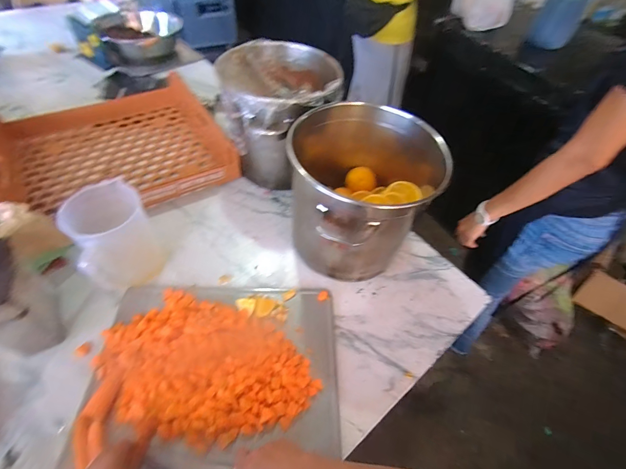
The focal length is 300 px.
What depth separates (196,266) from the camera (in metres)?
0.738

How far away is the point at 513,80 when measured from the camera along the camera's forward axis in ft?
4.426

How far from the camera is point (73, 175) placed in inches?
34.80

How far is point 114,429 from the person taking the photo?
19.60 inches

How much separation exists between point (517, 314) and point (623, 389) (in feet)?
1.974

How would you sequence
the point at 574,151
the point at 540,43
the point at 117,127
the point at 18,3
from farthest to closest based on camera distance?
the point at 18,3 → the point at 540,43 → the point at 117,127 → the point at 574,151

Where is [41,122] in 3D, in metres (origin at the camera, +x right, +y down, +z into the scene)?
(-0.865, -0.356, 0.952)

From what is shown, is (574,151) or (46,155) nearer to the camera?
(574,151)

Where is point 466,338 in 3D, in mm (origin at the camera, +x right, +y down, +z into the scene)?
(597, 406, 1165)

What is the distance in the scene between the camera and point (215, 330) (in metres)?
0.600

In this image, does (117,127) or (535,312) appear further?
(535,312)

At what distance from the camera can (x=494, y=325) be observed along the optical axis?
1429 millimetres

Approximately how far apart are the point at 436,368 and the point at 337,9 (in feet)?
7.871

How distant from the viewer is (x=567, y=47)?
3.800 ft

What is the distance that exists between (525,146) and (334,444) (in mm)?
1475

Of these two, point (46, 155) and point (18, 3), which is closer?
point (46, 155)

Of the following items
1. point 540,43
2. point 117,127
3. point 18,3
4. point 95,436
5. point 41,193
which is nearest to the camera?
point 95,436

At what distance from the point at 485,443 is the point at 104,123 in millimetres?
1817

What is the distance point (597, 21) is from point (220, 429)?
167.4 cm

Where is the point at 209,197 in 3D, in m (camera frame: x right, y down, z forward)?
(-0.289, -0.104, 0.840)

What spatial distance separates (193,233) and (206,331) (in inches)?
10.79

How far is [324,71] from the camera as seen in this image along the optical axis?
80.6 cm

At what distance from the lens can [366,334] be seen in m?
0.649
